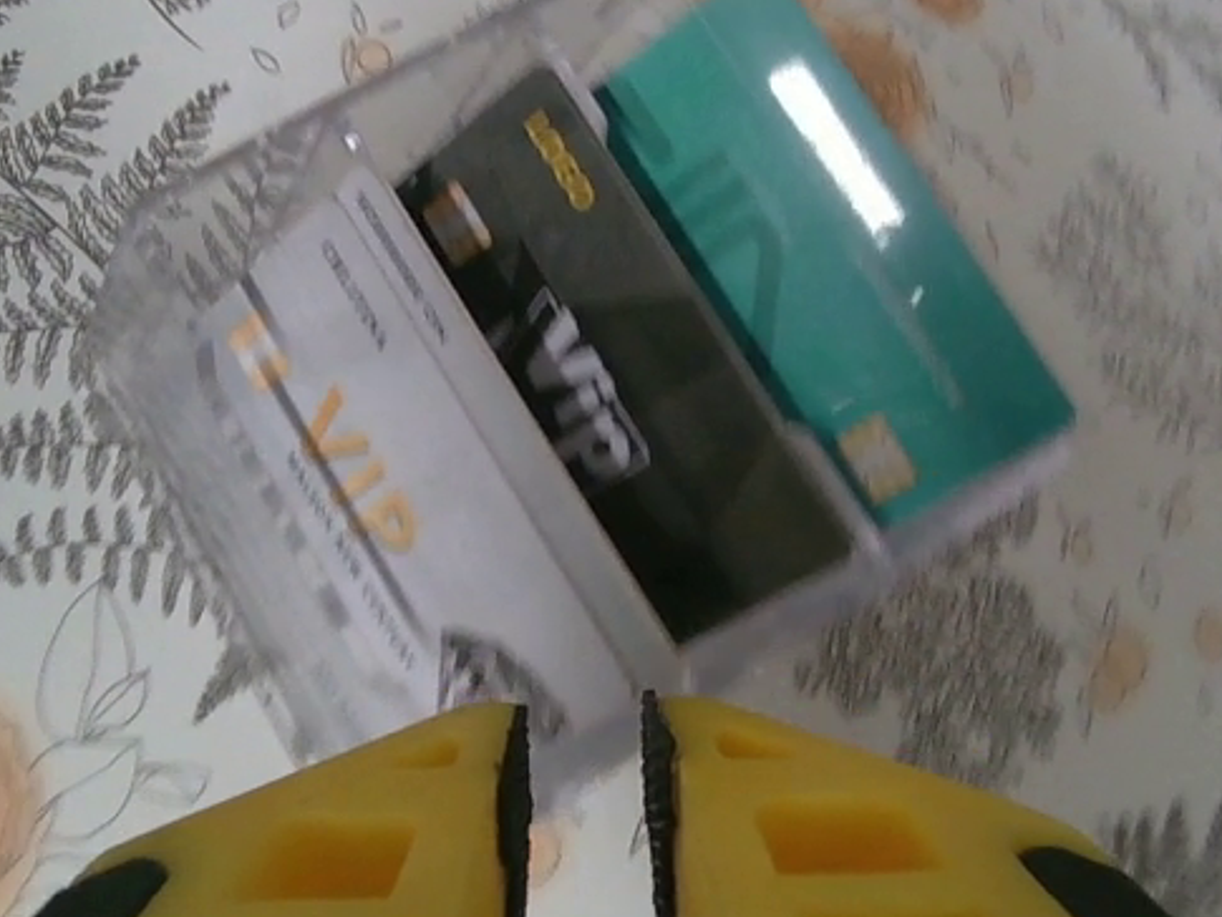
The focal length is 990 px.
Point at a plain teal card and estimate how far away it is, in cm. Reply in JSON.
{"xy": [822, 245], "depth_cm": 15.1}
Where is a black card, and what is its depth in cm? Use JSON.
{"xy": [595, 396], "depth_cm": 15.0}
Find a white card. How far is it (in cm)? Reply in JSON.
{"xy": [356, 522], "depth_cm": 15.1}
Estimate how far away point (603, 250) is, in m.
0.148
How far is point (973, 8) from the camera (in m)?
0.250
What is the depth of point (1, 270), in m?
0.177
